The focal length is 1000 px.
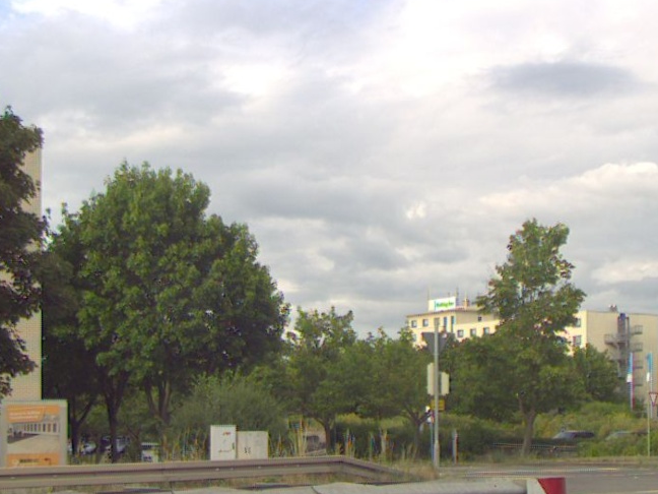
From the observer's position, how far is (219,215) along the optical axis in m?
43.6

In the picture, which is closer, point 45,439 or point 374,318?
point 45,439

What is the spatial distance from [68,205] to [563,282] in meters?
29.1

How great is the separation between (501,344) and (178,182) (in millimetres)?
24681

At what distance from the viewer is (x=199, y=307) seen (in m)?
40.8

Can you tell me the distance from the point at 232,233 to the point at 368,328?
24197mm

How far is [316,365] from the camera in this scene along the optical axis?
241 ft

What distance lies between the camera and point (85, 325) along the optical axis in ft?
137

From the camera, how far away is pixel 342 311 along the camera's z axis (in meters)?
76.3

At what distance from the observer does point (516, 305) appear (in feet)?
192

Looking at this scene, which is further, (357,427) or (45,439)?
(357,427)

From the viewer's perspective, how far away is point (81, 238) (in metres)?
45.5

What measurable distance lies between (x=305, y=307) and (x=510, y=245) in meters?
22.5

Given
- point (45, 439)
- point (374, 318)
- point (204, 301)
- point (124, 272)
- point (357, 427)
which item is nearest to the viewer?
point (45, 439)

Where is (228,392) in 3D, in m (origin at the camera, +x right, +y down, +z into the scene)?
(-3.60, 4.97, 35.01)

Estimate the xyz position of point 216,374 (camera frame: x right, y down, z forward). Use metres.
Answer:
(-4.43, 4.77, 38.60)

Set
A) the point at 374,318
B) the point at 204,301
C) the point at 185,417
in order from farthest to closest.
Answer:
1. the point at 374,318
2. the point at 204,301
3. the point at 185,417

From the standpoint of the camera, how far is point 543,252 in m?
57.6

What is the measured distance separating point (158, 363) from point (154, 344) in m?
3.04

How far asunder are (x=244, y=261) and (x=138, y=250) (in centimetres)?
452

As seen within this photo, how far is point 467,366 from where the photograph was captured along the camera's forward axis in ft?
218

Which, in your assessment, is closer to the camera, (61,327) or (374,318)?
(61,327)

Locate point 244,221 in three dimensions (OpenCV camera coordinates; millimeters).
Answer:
(-3894, -1093, 45383)
